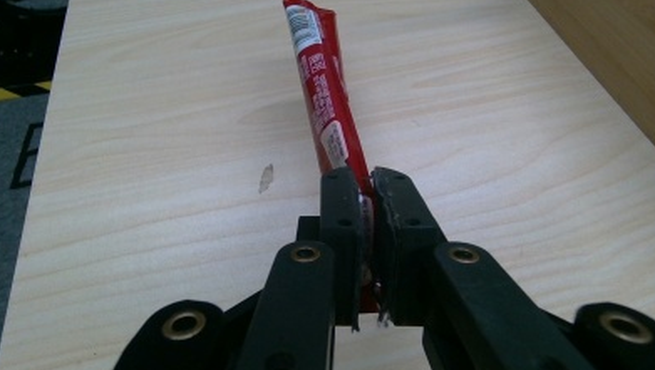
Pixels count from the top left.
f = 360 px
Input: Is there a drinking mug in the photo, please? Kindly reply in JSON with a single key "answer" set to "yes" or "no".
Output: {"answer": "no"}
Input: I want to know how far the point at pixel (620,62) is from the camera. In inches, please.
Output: 7.6 inches
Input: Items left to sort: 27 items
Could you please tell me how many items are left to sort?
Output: There are 27 items left to sort.
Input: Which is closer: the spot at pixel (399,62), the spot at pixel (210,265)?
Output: the spot at pixel (210,265)
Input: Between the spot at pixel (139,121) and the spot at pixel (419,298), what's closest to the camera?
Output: the spot at pixel (419,298)
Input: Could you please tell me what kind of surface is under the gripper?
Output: A light wood-grain tabletop
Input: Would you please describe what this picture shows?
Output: A black two-fingered gripper is closed around one end of a long, thin red packet with pale printing, above a light wood-grain tabletop.
